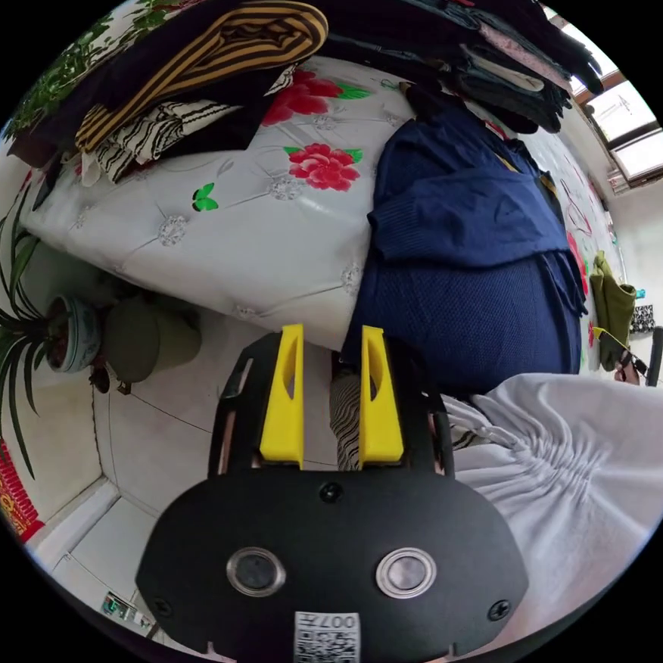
distance from camera to the surface at (421, 341)? Tell me briefly.
=> Roughly 20.0 centimetres.
How far is the surface at (305, 239) from where the picture was taken? Tell me briefly.
=> Depth: 18.1 centimetres.
Camera-to-surface at (423, 188) range? Tell me briefly.
=> Approximately 19.0 centimetres.
